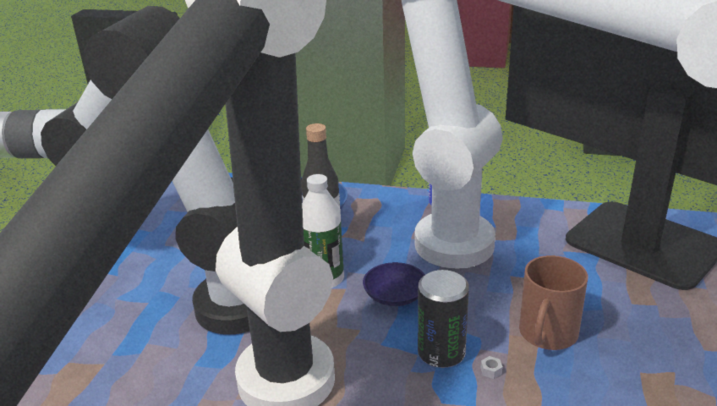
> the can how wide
6.4 centimetres
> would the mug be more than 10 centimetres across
nope
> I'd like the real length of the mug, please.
13.0 centimetres
